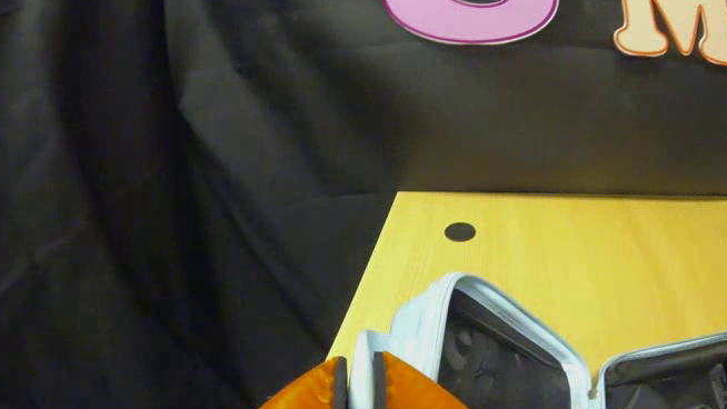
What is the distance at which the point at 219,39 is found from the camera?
55.2 cm

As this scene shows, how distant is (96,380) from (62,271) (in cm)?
20.0

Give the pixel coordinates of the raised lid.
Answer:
(498, 345)

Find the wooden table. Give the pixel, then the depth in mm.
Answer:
[633, 268], 414 mm

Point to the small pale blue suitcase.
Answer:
(430, 323)

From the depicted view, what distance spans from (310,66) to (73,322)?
60.1 centimetres

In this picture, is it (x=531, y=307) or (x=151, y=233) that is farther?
(x=151, y=233)

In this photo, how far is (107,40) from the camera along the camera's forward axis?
1.277 ft

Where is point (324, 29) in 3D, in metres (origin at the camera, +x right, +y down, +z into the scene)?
(-0.064, -0.325, 0.514)

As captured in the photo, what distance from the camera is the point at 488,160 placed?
23.99 inches

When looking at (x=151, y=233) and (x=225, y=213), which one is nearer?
(x=151, y=233)

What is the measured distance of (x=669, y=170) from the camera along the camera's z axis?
1.642 feet

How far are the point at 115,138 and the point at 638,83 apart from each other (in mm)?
845

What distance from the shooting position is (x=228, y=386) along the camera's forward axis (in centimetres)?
67.2

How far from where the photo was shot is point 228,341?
2.296ft

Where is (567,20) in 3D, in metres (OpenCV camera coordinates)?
(0.306, -0.317, 0.404)

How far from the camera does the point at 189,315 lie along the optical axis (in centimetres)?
59.7

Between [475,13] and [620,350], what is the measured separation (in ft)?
1.819

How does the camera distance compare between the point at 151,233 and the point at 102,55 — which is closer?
the point at 102,55

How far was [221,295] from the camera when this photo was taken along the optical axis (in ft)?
2.312
